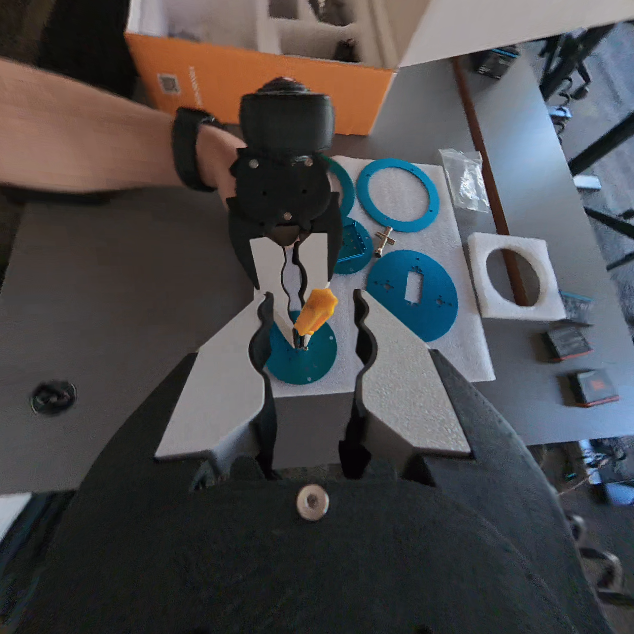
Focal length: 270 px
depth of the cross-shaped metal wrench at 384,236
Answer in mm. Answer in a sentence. From the viewpoint of this photo, the cross-shaped metal wrench at 384,236 is 335 mm away.
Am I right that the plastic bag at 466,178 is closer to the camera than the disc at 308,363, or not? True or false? False.
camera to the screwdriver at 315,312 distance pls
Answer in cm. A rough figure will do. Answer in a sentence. The camera is separated from the screwdriver at 315,312 by 15 cm.
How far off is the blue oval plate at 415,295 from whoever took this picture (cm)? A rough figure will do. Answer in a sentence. Looking through the camera, the blue oval plate at 415,295 is about 33 cm away.
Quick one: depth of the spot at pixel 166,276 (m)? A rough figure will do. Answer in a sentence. Looking through the camera, the spot at pixel 166,276 is about 0.29 m away.
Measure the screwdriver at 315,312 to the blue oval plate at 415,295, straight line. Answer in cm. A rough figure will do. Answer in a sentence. Measured in 3D, the distance from the screwdriver at 315,312 to the blue oval plate at 415,295 is 22 cm.
